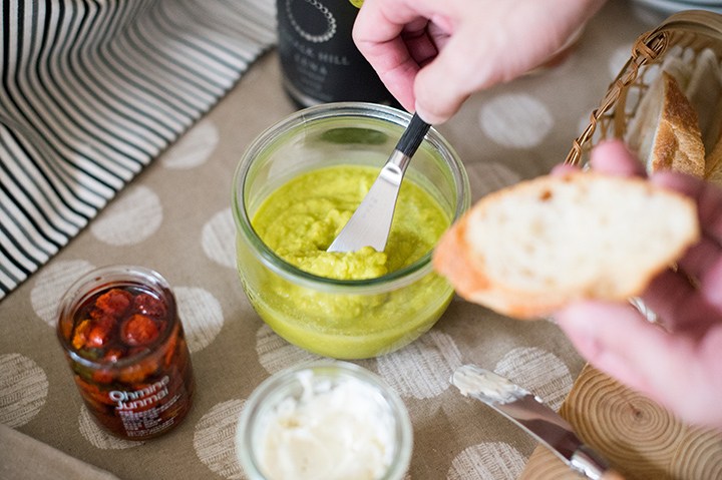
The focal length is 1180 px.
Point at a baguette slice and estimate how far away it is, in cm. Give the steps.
Pixel: (566, 242)
Edge pixels: (433, 264), (696, 219)
Span in the image = sqrt((696 - 433)**2 + (264 - 219)**2) = 267 px
Real span ~ 10.2 cm
Depth = focal length * real span / span in the image = 1180 * 10.2 / 267 = 45.1 cm
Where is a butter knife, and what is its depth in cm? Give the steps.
Pixel: (381, 196)
Edge pixels: (352, 251), (422, 120)
Span in the image = sqrt((422 - 352)**2 + (251 - 120)**2) = 149 px
Real span ~ 6.9 cm
Depth = focal length * real span / span in the image = 1180 * 6.9 / 149 = 54.6 cm
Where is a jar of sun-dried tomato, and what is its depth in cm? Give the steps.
Pixel: (127, 350)
Edge pixels: (101, 268), (153, 436)
Span in the image = sqrt((153 - 101)**2 + (436 - 268)**2) = 176 px
Real span ~ 7.6 cm
Depth = focal length * real span / span in the image = 1180 * 7.6 / 176 = 51.0 cm
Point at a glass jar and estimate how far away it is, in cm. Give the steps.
Pixel: (333, 299)
Edge pixels: (337, 104), (347, 357)
Span in the image = sqrt((347 - 337)**2 + (357 - 104)**2) = 253 px
Real span ~ 11.7 cm
Depth = focal length * real span / span in the image = 1180 * 11.7 / 253 = 54.6 cm
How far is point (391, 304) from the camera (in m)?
0.540
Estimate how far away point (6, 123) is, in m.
0.611
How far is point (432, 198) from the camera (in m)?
0.596
